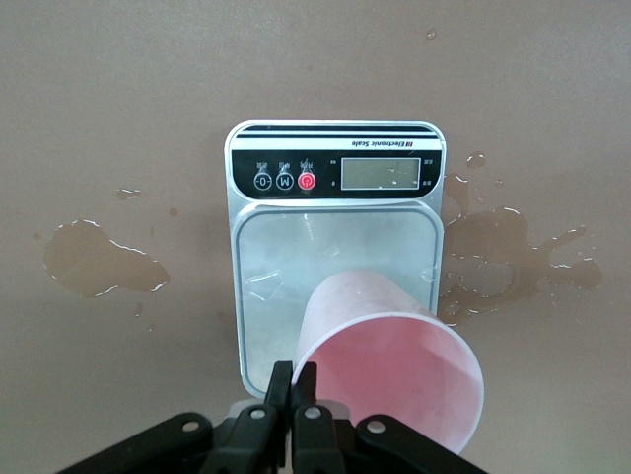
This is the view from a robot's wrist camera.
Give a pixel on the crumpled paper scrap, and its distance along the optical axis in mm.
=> I can't tell, because I don't see any crumpled paper scrap.
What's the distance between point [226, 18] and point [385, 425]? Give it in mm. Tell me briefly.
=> Straight-line distance, point [226, 18] to point [385, 425]: 247 mm.
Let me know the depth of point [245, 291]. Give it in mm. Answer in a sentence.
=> The distance between the lens and point [245, 291] is 262 mm.
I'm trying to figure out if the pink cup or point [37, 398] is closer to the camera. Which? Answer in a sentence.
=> In this photo, of the pink cup and point [37, 398], the one closer to the camera is the pink cup.
